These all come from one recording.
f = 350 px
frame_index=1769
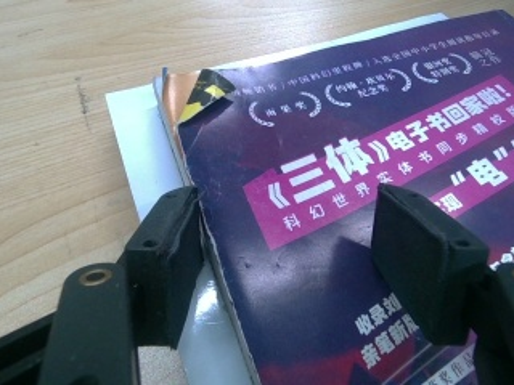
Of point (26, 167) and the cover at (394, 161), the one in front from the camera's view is the cover at (394, 161).
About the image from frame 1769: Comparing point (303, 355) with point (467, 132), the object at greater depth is point (467, 132).
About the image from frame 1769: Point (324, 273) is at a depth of 0.087 metres.
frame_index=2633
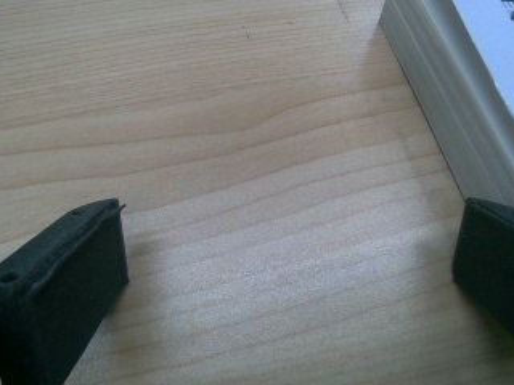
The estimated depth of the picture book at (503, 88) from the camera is 0.093 metres.
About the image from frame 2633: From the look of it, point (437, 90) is 0.113 metres from the camera.
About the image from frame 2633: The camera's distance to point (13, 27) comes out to 0.144 metres.
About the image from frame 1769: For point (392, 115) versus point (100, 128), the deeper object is point (100, 128).
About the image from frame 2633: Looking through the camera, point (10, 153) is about 0.116 metres away.
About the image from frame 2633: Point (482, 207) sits 0.077 metres from the camera.
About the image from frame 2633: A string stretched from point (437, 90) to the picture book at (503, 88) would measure 0.022 metres.
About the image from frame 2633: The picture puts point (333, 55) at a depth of 0.136 metres.
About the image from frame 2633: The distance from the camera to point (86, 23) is 0.145 metres.
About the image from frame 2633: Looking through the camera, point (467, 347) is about 0.090 metres away.
